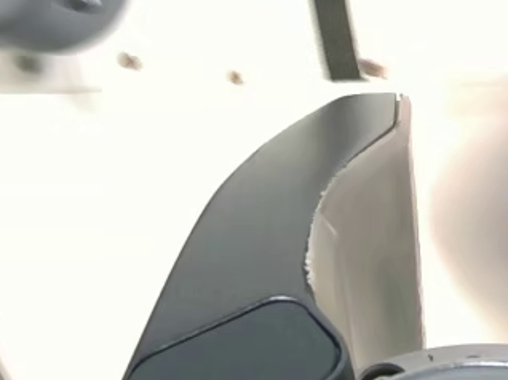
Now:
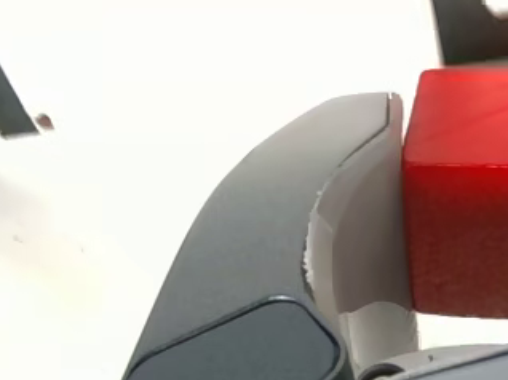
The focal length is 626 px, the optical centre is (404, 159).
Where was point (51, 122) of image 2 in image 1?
[385, 70]
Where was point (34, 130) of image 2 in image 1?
[362, 77]
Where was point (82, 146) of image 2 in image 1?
[410, 98]
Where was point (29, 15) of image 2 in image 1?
out of view
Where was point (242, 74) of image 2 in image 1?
out of view
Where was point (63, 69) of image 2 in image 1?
[421, 16]
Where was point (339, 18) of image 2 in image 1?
out of view
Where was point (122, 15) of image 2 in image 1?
out of view
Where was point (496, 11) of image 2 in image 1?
out of view
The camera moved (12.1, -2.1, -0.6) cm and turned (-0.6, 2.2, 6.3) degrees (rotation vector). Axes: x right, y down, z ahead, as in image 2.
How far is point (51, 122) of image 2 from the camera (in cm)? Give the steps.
In image 1: (385, 70)
Lens distortion: small
Corrected for the turn = (385, 70) rotated by (0.6, -2.2, -6.3) degrees = (351, 67)
Shift in x = 351 − 51 = 300 px
Pixels from centre = 351 − 404 = -53 px
Depth = (focal length × move right − pixels from centre × move ahead) ÷ shift = (626 × 12.1 − (-53) × (-0.6)) ÷ 300 = (7574.6 − 31.8) ÷ 300 = 7542.8 ÷ 300 = 25.1 cm
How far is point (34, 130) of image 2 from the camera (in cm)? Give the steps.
In image 1: (362, 77)
Lens distortion: small
Corrected for the turn = (362, 77) rotated by (0.6, -2.2, -6.3) degrees = (329, 76)
Shift in x = 329 − 34 = 295 px
Pixels from centre = 329 − 404 = -75 px
Depth = (focal length × move right − pixels from centre × move ahead) ÷ shift = (626 × 12.1 − (-75) × (-0.6)) ÷ 295 = (7574.6 − 45) ÷ 295 = 7529.6 ÷ 295 = 25.5 cm
